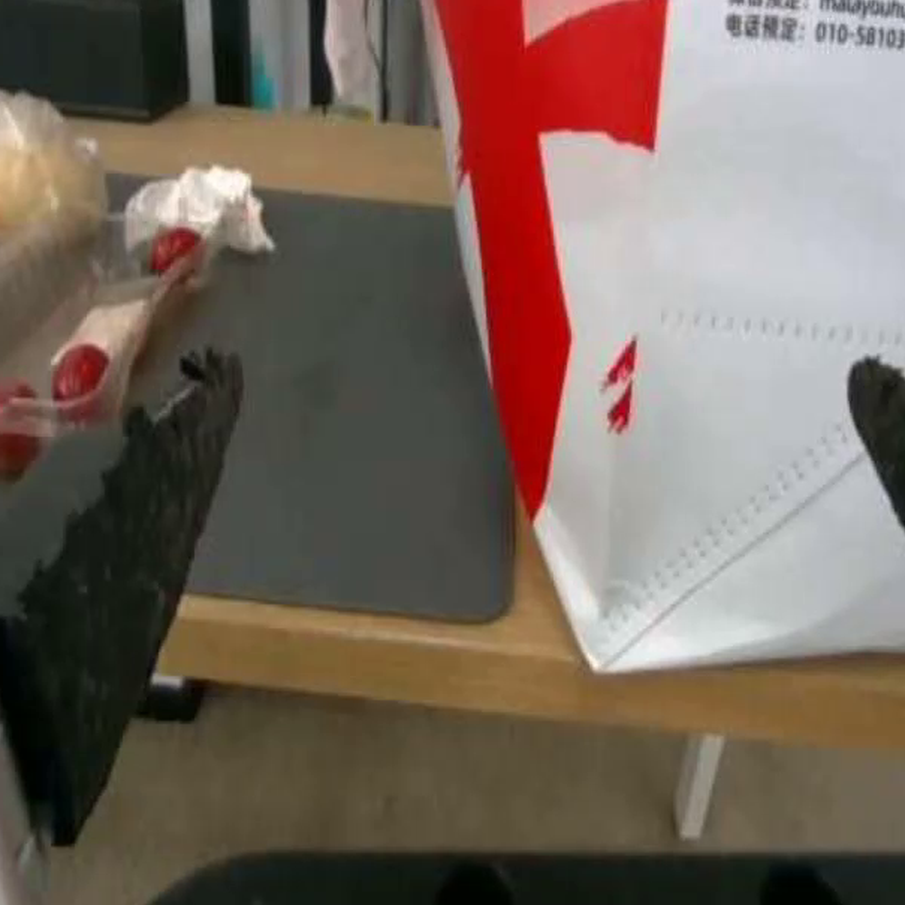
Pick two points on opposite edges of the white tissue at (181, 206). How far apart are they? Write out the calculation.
True span ≈ 8.9 cm
Opposite edges: (128, 204), (262, 211)
Span in the image = √((262 - 128)² + (211 - 204)²) = 134 px
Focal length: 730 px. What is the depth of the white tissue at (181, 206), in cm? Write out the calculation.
Distance from the camera = focal length · true span / span in the image = 730 · 8.9 / 134 = 48.5 cm
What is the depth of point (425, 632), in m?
0.272
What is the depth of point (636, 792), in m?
1.186
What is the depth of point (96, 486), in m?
0.086
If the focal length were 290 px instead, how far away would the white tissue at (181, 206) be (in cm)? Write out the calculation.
Distance from the camera = focal length · true span / span in the image = 290 · 8.9 / 134 = 19.3 cm
